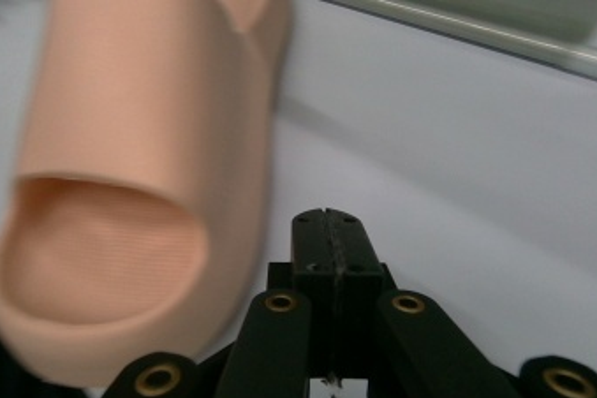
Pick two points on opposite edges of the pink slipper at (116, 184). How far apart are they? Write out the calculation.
Actual size ≈ 9.3 cm
Edge pixels: (18, 171), (263, 204)
Size in pixels = √((263 − 18)² + (204 − 171)²) = 247 px
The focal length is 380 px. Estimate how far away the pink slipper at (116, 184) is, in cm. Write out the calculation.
Depth = focal length × actual size / size in pixels = 380 × 9.3 / 247 = 14.3 cm
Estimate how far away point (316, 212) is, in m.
0.11
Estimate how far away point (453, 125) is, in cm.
18.0
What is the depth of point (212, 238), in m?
0.13
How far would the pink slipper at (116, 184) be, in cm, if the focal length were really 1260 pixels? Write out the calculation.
Depth = focal length × actual size / size in pixels = 1260 × 9.3 / 247 = 47.4 cm
